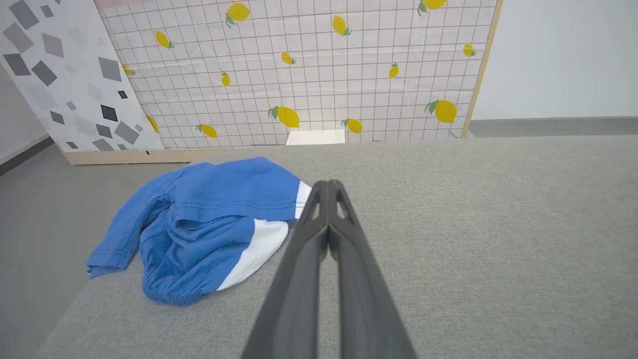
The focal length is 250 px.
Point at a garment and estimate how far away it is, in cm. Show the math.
Location: (209, 225)
Edges: (154, 300), (242, 160)
Span in pixels = √((242 − 154)² + (300 − 160)²) = 165 px
True span ≈ 17.4 cm
Distance = focal length × true span ÷ span in pixels = 250 × 17.4 ÷ 165 = 26.4 cm
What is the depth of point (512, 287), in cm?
21.5
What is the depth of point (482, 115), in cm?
109.1
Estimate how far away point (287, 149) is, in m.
0.472
